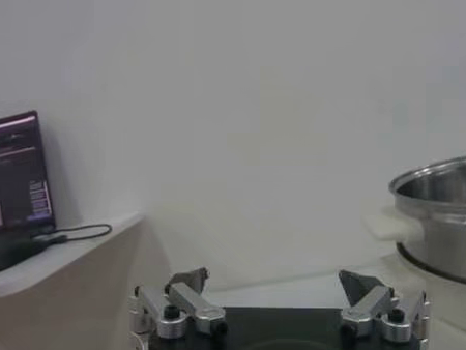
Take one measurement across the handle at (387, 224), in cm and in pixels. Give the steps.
Real span: about 6.0 cm
Endpoints: (365, 224), (419, 224)
Apparent span = 419 - 365 = 54 px
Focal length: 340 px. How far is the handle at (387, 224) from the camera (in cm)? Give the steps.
Depth = focal length * real span / apparent span = 340 * 6.0 / 54 = 37.8 cm
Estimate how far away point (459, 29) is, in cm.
61.2
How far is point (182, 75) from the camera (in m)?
0.710
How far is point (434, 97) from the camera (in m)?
0.641
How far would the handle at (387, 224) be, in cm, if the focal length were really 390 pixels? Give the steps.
Depth = focal length * real span / apparent span = 390 * 6.0 / 54 = 43.3 cm
